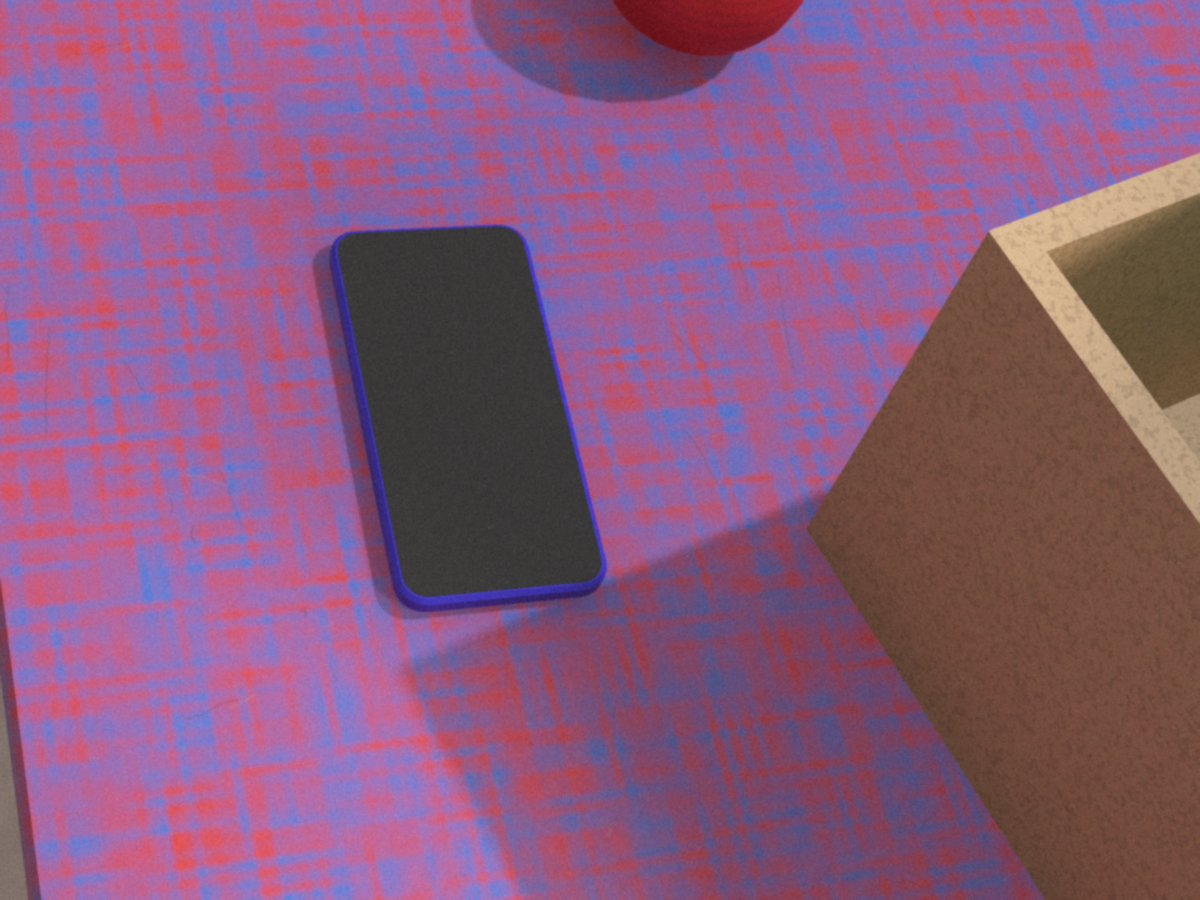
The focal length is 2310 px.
**In this photo, does the phone at pixel 464,418 lie less than 0.6 metres from the point the shot was taken from?**
no

**Camera distance of point 685,522? Roughly is fine.**
It's 0.77 metres away.

**Give me the depth of point 804,289. Roughly is fine.**
It's about 0.83 metres away.

**How far is point 919,653 to the phone at pixel 464,418? Roughly is fine.**
Looks like 0.17 metres.

**What's the camera depth reading for point 1191,771? Roughly is fine.**
Depth: 0.64 metres.

**So how far away from us is point 197,792 in this picture? Roughly is fine.**
Depth: 0.68 metres.

**Camera-to-point 926,463 range? Roughly is fine.**
Close to 0.70 metres.

**Depth reading at point 919,653? Roughly is fine.**
0.74 metres, roughly.

